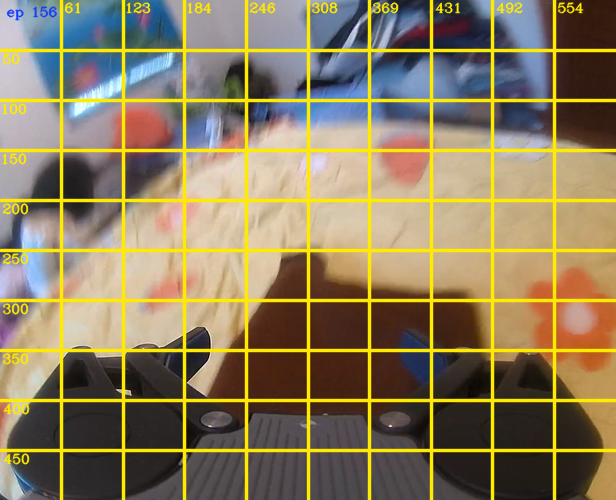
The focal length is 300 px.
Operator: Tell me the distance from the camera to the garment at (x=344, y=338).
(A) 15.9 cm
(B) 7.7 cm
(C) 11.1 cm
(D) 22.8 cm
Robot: D
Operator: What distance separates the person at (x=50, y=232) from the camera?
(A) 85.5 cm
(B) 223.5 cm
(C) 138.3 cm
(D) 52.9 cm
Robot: D
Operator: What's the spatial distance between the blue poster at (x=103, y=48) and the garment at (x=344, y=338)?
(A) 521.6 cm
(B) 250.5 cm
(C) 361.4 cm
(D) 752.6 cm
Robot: B
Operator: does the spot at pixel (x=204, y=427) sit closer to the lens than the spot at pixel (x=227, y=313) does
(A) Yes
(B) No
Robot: A
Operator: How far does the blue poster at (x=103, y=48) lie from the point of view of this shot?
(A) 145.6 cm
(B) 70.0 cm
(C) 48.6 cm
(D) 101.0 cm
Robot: A
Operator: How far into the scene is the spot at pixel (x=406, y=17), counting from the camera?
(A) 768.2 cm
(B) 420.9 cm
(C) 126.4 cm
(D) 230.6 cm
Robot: C
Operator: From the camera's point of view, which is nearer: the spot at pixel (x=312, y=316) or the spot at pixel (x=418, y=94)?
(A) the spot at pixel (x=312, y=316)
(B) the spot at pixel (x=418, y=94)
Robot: A
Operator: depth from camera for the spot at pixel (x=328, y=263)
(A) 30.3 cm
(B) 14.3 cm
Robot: A
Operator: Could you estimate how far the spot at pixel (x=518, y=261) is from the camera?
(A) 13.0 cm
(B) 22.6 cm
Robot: B
